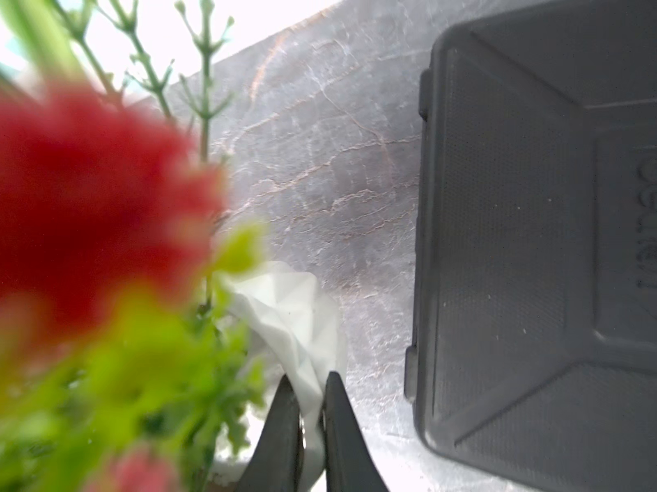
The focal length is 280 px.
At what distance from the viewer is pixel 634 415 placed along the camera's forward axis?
0.122m

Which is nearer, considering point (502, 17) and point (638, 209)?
point (638, 209)

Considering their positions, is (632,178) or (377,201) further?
(377,201)

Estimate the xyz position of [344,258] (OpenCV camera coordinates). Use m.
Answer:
(0.013, 0.010, 0.237)

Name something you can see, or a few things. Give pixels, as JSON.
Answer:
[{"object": "potted gypsophila", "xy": [288, 306]}]

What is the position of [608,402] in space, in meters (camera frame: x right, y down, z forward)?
(0.118, 0.062, 0.125)

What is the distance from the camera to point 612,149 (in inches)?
5.12

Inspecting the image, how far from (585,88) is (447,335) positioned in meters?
0.127

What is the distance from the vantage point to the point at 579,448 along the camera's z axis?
12.7 cm

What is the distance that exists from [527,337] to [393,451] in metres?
0.136

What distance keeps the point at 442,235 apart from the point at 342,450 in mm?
115

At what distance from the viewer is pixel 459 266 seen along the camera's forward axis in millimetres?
148

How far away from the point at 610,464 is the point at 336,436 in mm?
135

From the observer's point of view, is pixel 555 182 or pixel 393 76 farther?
pixel 393 76

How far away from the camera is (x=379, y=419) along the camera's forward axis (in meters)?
0.218

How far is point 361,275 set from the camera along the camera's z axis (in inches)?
9.10

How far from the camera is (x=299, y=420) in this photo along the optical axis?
8.1cm

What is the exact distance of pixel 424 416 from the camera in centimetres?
14.9
